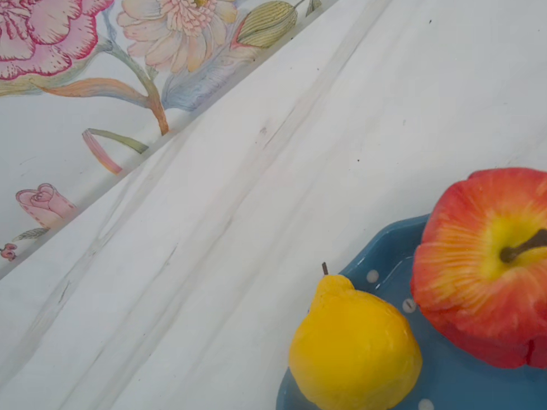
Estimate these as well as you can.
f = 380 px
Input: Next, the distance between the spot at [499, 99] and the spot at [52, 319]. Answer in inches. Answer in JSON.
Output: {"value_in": 15.6}
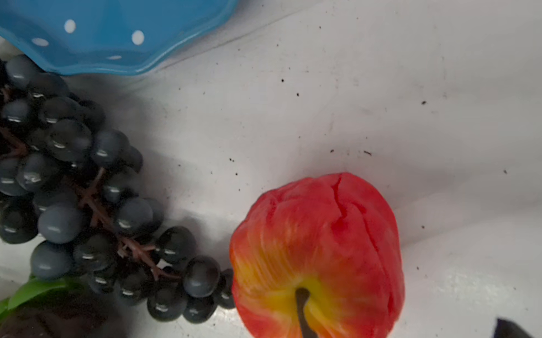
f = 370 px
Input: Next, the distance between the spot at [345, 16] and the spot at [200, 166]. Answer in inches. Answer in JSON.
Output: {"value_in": 4.3}
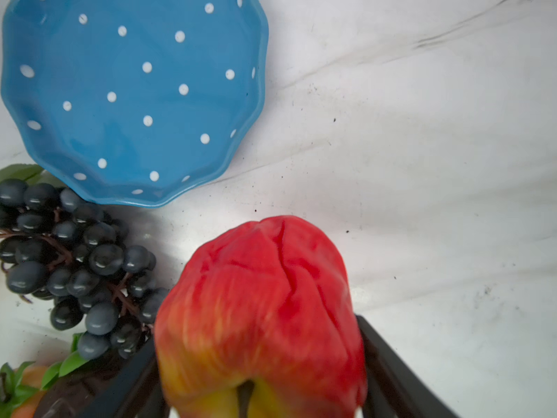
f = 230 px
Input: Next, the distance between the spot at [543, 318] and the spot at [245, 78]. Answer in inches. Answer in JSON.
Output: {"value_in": 11.0}
